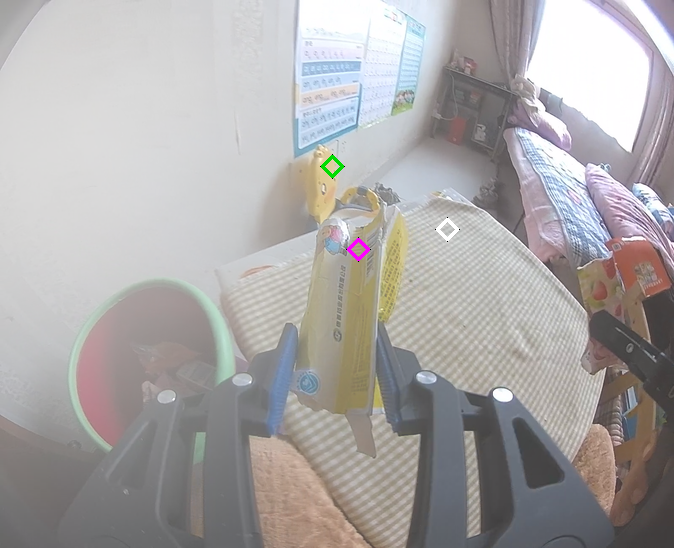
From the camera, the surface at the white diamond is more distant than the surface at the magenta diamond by 12 inches.
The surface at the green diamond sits 31 inches from the camera.
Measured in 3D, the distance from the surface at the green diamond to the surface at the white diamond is 18 inches.
